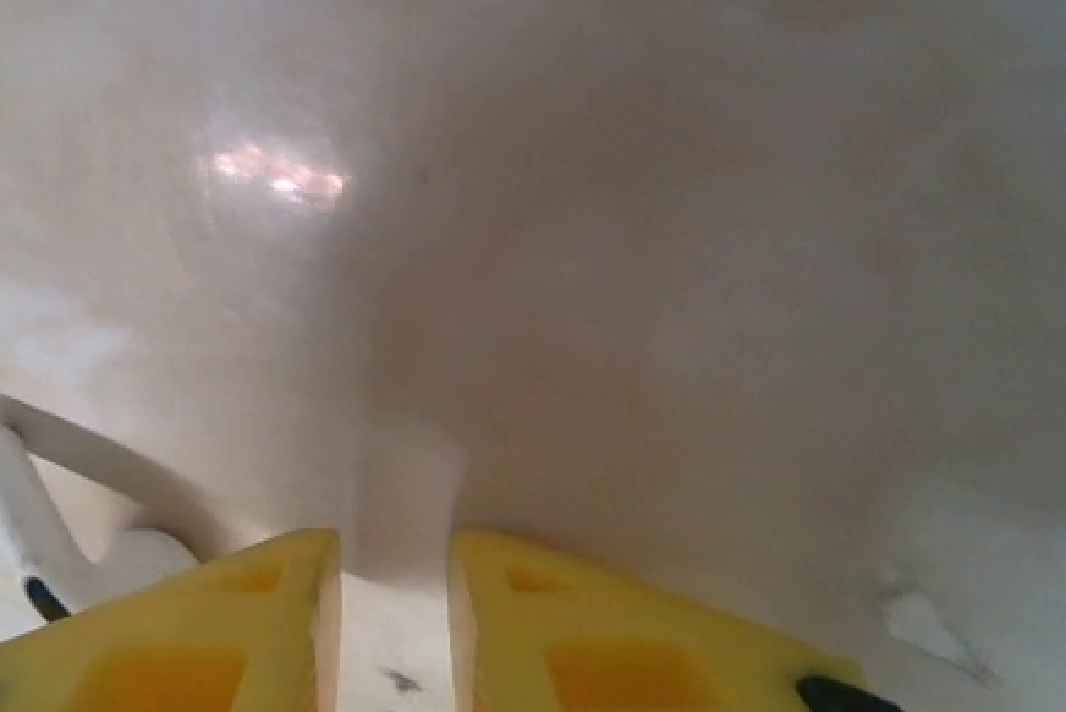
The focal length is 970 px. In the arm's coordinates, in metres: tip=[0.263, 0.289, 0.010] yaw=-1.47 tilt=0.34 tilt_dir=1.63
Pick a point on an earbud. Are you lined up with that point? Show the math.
Earbud: at (1, 473)
Where the gripper would land: (402, 567)
Error right in the image ≈ -0.043 m
Error up in the image ≈ 0.004 m
Image right, in the arm's axes = (cos(yaw), sin(yaw)) = (cos(-1.47), sin(-1.47)) = (0.101, -0.995)
Image up, in the arm's axes = (-sin(yaw), cos(yaw)) = (0.995, 0.101)
Move = error right × image right + error up × image up = -0.043 × (0.101, -0.995) + 0.004 × (0.995, 0.101) = (0.000, 0.043) m
Goal = tip + move = (0.263, 0.289) + (0.000, 0.043) = (0.263, 0.332) m
Distance to move = √(0.000² + 0.043²) = 0.043 m
Lined up (within 0.02 m)? 0.043 ≥ 0.02, so no
